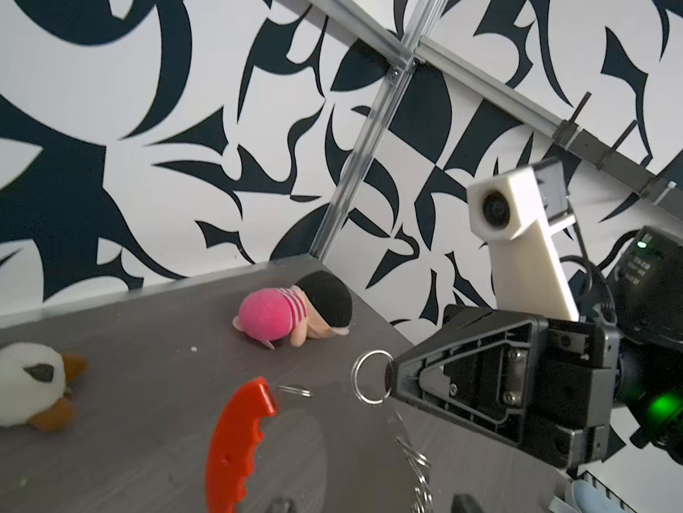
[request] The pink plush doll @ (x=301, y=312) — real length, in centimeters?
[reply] About 18.5cm.
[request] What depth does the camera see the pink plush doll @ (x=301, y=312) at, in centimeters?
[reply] About 55.3cm.
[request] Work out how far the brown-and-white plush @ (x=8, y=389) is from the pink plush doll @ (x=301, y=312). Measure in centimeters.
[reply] About 32.3cm.
